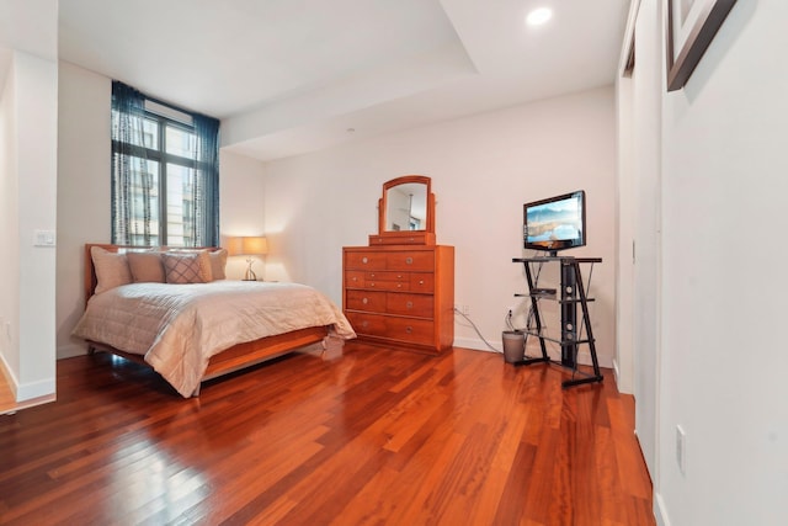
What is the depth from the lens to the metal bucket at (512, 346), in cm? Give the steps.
Edge pixels: (514, 329), (514, 363)
True span parallel to the image plane ≈ 29.7 cm
Span in the image = 363 − 329 = 34 px
Focal length ≈ 340 px
Depth = focal length × true span ÷ span in the image = 340 × 29.7 ÷ 34 = 297.0 cm
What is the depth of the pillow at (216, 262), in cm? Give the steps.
Edge pixels: (217, 248), (222, 280)
True span parallel to the image plane ≈ 37.8 cm
Span in the image = √((222 − 217)² + (280 − 248)²) = 32 px
Depth = focal length × true span ÷ span in the image = 340 × 37.8 ÷ 32 = 401.6 cm
